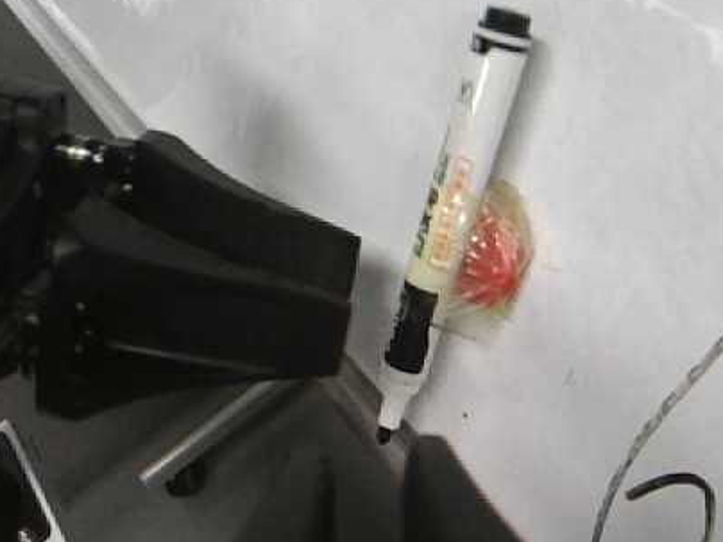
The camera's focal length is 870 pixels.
camera depth of the marker at (442,245): 25.6 cm
the spot at (33,322) distance from viewpoint: 20.5 cm
viewer distance to the spot at (305,208): 35.3 cm
